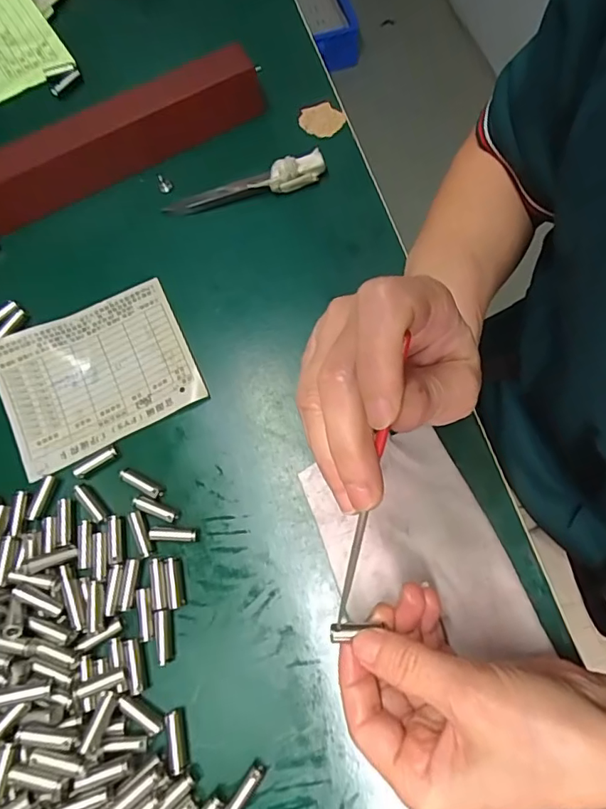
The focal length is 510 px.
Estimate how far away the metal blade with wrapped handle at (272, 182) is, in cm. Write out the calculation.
Edges: (163, 212), (324, 159)
Actual size ≈ 11.1 cm
Apparent size = √((324 - 163)² + (212 - 159)²) = 169 px
Depth = focal length · actual size / apparent size = 510 · 11.1 / 169 = 33.5 cm
